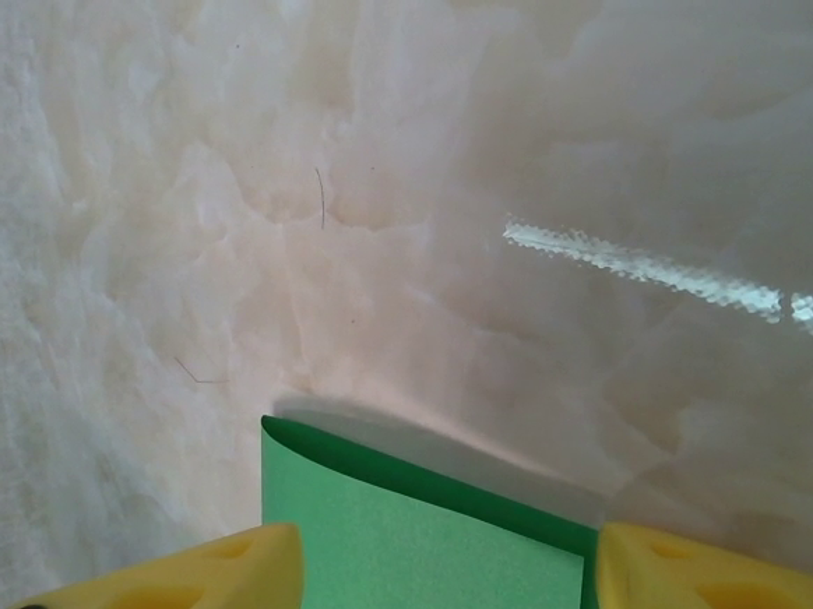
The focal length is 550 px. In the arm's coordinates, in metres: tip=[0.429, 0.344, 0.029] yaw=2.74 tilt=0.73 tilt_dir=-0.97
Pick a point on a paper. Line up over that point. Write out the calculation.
Paper: at (421, 573)
Spot straight below the gripper: (496, 520)
Error right in the image ~ -0.019 m
Error up in the image ~ -0.018 m
Image right, in the arm's axes = (cos(yaw), sin(yaw)) = (cos(2.74), sin(2.74)) = (-0.920, 0.391)
Image up, in the arm's axes = (-sin(yaw), cos(yaw)) = (-0.391, -0.920)
Move = error right * image right + error up * image up = -0.019 * (-0.920, 0.391) + (-0.018) * (-0.391, -0.920) = (0.025, 0.009) m
New position = tip + move = (0.429, 0.344) + (0.025, 0.009) = (0.454, 0.353) m
Distance to move = sqrt(0.025**2 + 0.009**2) = 0.027 m
Lined up before moving (within 0.02 m)? 0.027 >= 0.02, so no
